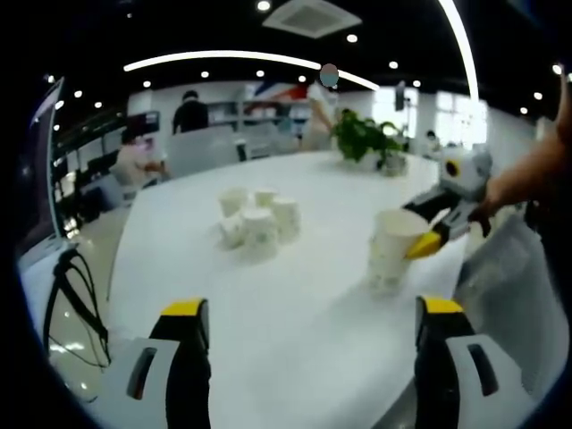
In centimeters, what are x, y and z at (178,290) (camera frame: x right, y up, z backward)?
(-21.0, -11.8, -25.2)

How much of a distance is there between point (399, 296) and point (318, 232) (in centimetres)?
22.1

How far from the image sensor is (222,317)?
0.723ft

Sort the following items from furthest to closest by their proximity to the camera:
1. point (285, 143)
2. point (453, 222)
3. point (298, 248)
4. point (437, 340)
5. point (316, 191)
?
point (285, 143), point (316, 191), point (298, 248), point (453, 222), point (437, 340)

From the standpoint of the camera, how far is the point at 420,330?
0.239 feet

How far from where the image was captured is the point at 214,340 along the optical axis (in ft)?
0.614

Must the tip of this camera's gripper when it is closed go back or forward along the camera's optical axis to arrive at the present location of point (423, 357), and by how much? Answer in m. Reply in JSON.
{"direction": "back", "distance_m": 0.070}

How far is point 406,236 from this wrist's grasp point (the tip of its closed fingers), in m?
0.139

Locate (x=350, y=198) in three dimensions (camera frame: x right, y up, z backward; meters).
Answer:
(0.149, 0.065, -0.592)

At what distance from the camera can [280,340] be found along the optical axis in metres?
0.197

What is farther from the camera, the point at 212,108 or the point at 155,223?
the point at 212,108

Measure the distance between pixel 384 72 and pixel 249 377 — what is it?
622.9 centimetres

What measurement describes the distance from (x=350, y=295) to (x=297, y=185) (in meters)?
0.511

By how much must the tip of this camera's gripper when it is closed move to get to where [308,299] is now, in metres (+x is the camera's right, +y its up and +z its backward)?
(0.010, -0.066, -0.133)

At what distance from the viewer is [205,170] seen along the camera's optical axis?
3.332 feet

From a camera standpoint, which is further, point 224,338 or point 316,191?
point 316,191

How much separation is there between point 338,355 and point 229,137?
1.252 metres

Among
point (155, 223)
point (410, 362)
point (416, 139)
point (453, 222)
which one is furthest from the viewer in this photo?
point (416, 139)

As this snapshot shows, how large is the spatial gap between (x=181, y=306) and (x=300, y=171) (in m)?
0.871

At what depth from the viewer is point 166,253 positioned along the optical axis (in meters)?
0.333

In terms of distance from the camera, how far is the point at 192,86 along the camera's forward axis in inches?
133.67

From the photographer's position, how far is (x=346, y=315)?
0.230 meters

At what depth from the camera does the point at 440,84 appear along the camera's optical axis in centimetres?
319.2

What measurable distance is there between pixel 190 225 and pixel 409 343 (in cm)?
52.5

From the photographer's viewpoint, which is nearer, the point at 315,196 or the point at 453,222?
the point at 453,222

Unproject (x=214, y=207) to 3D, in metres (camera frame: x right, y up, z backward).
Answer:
(-0.272, 0.035, -0.537)

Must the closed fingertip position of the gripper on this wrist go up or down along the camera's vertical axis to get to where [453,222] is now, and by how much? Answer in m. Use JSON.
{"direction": "up", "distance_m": 0.046}
